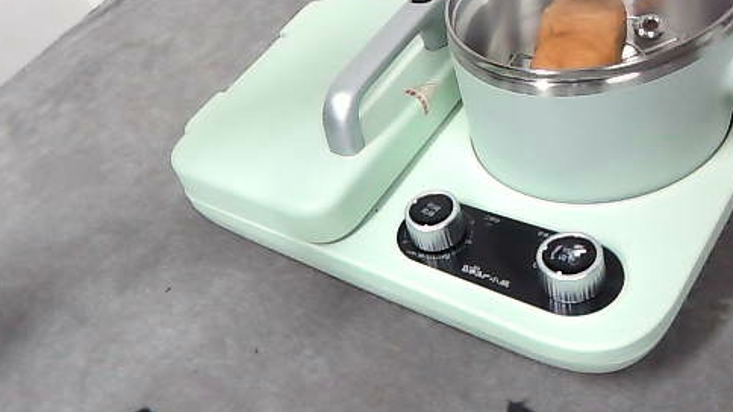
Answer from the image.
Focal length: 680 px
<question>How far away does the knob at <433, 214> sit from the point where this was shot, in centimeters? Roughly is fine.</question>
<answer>40 cm</answer>
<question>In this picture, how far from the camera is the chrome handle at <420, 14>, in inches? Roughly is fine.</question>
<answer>17 in</answer>
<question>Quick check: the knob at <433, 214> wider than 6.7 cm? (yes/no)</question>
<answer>no</answer>
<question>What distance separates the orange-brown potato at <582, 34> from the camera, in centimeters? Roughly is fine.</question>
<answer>36 cm</answer>
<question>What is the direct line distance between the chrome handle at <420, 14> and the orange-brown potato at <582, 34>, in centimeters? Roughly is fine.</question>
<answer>12 cm</answer>
